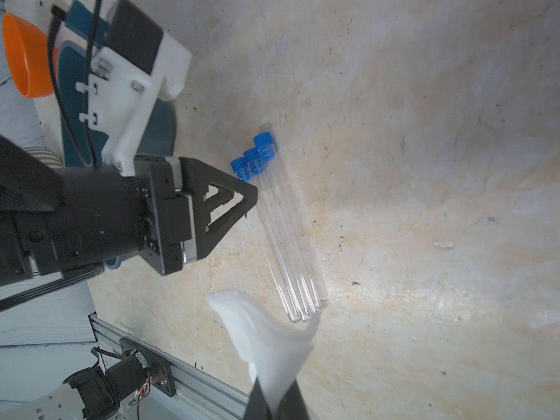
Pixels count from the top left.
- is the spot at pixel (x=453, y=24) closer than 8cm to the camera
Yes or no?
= no
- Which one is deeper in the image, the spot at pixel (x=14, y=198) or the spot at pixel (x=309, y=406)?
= spot at pixel (x=309, y=406)
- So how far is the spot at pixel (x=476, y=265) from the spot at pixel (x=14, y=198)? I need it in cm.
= 25
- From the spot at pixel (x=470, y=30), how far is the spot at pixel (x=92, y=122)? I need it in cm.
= 22
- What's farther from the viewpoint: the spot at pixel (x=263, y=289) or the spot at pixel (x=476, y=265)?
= spot at pixel (x=263, y=289)
